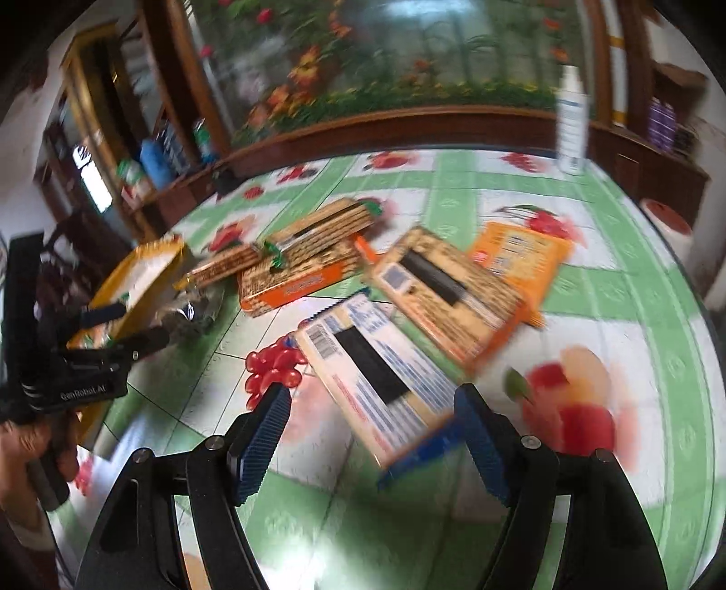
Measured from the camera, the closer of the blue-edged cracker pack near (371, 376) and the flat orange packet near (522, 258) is the blue-edged cracker pack.
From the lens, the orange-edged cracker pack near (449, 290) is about 0.162 m away.
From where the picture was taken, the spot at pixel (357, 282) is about 0.225 m away.
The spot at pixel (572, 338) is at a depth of 0.148 m.
